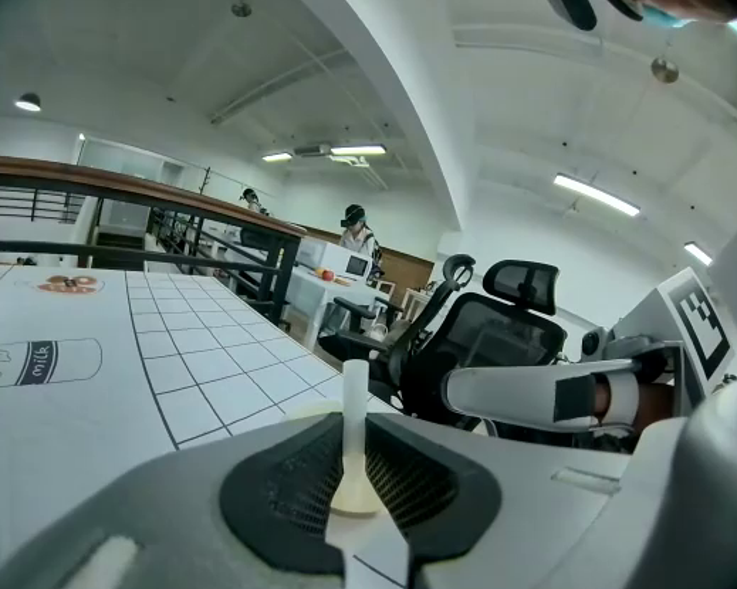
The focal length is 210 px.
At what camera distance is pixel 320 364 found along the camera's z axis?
0.349 metres

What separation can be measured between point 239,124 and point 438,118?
194.00 inches

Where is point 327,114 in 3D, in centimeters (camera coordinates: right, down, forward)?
(-67.4, -328.5, 325.4)

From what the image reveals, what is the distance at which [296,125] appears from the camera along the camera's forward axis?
12.360 ft

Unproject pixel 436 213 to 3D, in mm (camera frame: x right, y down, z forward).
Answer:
(1383, -1640, 4190)

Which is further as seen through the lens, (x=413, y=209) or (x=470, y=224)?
(x=413, y=209)

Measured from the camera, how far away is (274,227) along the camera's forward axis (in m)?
0.865

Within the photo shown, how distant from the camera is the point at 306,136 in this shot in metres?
4.155

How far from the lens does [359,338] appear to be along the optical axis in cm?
90.0

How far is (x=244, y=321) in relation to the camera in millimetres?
387

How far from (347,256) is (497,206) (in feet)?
10.911

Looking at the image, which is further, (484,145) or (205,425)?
(484,145)

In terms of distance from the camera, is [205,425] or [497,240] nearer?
[205,425]

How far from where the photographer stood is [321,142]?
4.284m

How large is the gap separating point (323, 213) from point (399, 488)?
5.753 meters

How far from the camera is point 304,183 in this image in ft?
18.262

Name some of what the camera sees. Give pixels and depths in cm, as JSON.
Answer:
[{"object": "pale upright straw", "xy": [354, 395], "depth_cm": 9.7}]

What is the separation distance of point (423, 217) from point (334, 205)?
7.357 ft
